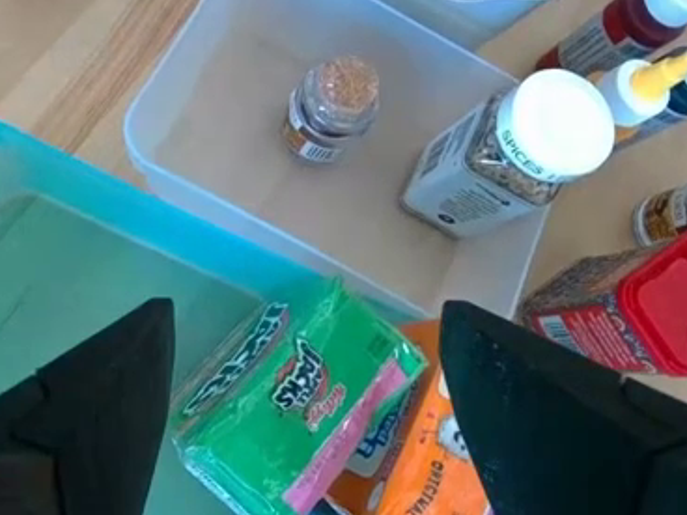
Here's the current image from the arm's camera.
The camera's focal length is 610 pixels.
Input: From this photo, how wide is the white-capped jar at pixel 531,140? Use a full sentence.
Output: The breadth of the white-capped jar at pixel 531,140 is about 2.0 in.
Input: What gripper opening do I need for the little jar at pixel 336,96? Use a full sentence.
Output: A gripper closing on the little jar at pixel 336,96 needs an opening of about 1.5 in.
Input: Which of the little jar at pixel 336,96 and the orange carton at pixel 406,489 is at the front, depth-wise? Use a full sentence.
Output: In this photo, of the little jar at pixel 336,96 and the orange carton at pixel 406,489, the one closer to the camera is the orange carton.
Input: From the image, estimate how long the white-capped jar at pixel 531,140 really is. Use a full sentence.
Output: The span of the white-capped jar at pixel 531,140 along its longest direction is 4.1 in.
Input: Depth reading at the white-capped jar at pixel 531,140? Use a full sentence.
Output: The estimated depth of the white-capped jar at pixel 531,140 from the camera is 9.2 in.
